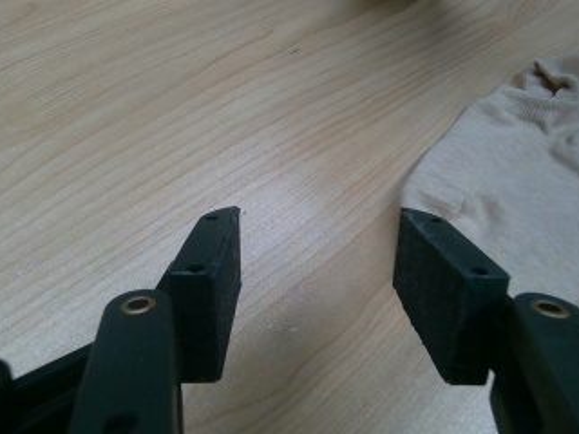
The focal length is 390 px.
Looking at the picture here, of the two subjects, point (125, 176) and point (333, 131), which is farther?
point (333, 131)

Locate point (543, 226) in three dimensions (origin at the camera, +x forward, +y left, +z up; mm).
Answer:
(162, -104, -4)

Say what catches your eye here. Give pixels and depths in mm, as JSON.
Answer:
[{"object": "sock", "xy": [549, 170], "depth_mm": 178}]

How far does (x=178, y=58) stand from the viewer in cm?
19.7

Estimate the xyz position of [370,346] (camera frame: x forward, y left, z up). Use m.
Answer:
(0.130, -0.027, -0.043)

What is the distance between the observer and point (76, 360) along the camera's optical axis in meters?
0.065

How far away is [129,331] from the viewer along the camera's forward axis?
0.204 feet

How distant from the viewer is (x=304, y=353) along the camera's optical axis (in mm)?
127

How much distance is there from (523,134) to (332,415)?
15.7cm

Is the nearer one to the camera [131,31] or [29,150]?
[29,150]

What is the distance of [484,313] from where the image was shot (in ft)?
0.236

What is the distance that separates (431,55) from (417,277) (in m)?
0.169

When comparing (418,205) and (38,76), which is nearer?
(418,205)

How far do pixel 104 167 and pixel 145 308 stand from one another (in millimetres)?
109

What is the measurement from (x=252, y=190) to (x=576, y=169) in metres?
0.147

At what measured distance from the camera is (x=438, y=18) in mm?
236

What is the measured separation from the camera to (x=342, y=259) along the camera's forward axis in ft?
0.479

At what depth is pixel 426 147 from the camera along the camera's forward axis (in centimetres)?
18.0
